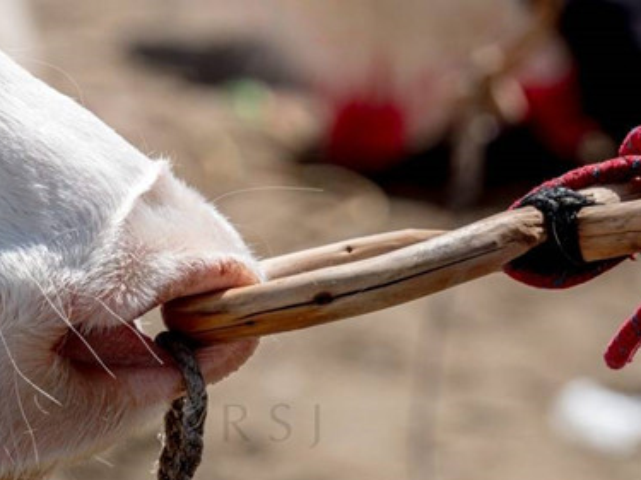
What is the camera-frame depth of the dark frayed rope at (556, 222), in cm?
133.9
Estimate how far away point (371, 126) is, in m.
4.867
